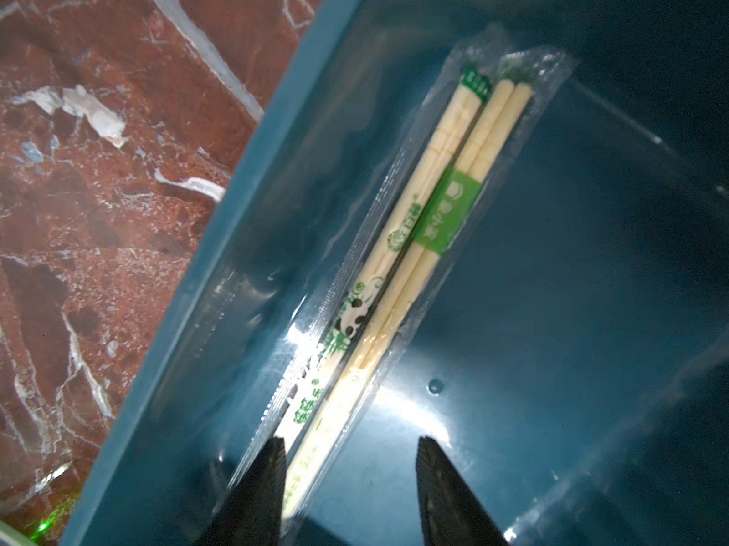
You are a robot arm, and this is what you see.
In the direction the gripper is pointing, how far off is the green label @ (457, 190)? Tell me briefly. Roughly 4.4cm ahead of the tips.
How big a vertical shift, in the tool frame, aims the gripper at the green label @ (457, 190)? Answer in a sentence. Go 6.5cm up.
How far do the fingertips need to slide left or right to match up with the green label @ (457, 190)? Tell me briefly. For the green label @ (457, 190): 3.6cm right.
